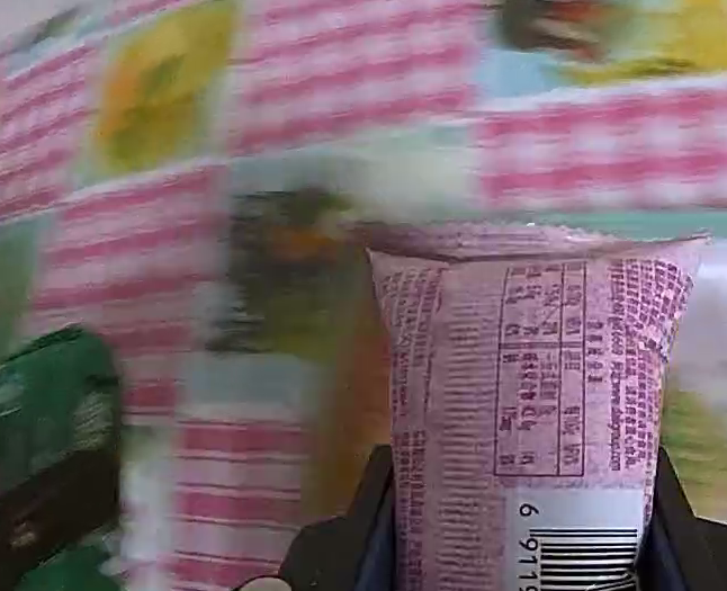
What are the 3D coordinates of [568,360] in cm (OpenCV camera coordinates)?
(2.9, 1.0, 9.6)

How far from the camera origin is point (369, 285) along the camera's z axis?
0.868 ft

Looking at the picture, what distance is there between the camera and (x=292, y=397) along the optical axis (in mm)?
259

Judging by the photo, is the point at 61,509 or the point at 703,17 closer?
the point at 61,509

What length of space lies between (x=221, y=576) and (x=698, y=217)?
0.695 feet

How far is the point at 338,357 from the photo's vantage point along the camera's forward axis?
0.845 feet

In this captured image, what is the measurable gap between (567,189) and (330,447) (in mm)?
128

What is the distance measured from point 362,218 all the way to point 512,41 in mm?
101

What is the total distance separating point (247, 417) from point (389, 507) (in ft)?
0.551

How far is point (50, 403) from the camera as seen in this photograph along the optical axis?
6.45 inches

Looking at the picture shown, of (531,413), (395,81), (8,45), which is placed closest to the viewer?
(531,413)

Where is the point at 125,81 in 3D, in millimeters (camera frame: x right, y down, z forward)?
(-146, -123, 383)

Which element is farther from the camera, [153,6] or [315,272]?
[153,6]

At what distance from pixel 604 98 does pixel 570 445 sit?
20.0 cm

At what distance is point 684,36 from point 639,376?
0.216m

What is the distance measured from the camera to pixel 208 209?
1.037 feet

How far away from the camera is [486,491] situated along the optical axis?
0.097 metres

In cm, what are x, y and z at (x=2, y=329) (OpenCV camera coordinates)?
(-20.6, 1.9, 35.5)

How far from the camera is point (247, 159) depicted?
0.318m

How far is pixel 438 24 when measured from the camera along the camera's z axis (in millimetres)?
300

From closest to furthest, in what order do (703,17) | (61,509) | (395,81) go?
(61,509) < (703,17) < (395,81)

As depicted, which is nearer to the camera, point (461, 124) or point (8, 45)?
point (461, 124)

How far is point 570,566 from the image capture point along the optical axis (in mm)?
90
